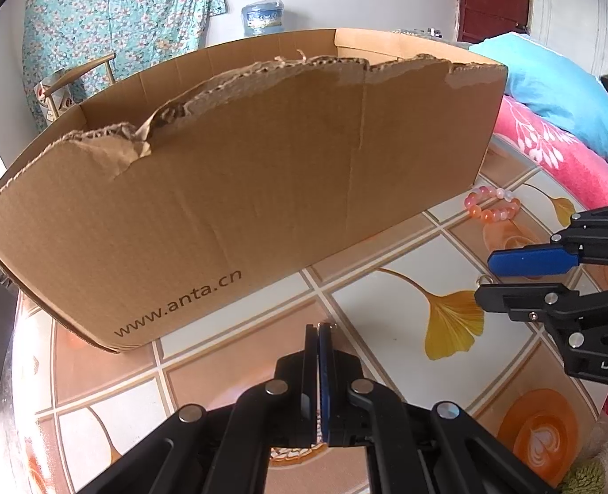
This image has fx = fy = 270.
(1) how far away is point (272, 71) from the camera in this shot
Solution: around 0.07 m
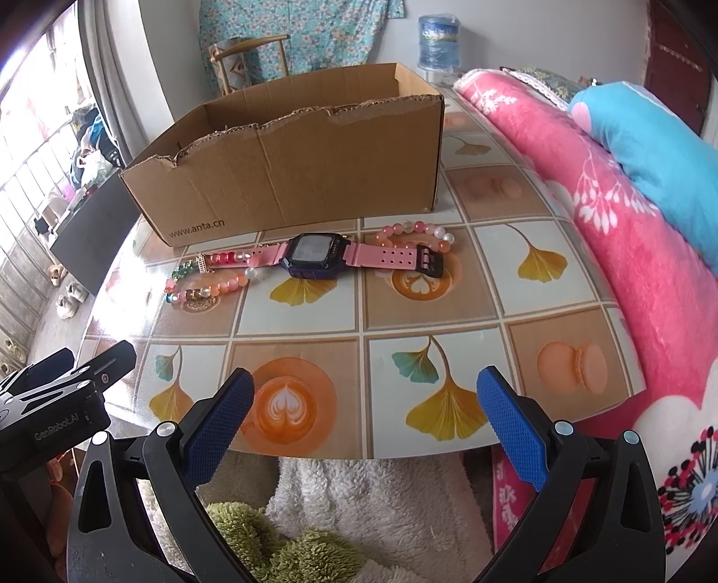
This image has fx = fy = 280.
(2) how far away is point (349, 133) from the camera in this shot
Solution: around 0.18 m
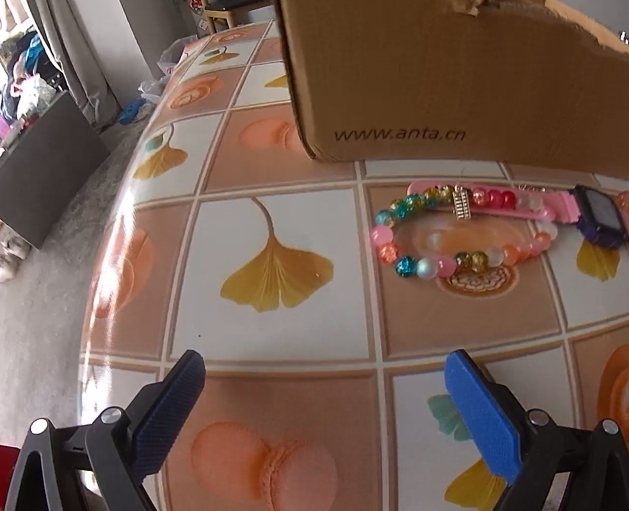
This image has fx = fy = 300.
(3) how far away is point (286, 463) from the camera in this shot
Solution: around 0.09 m
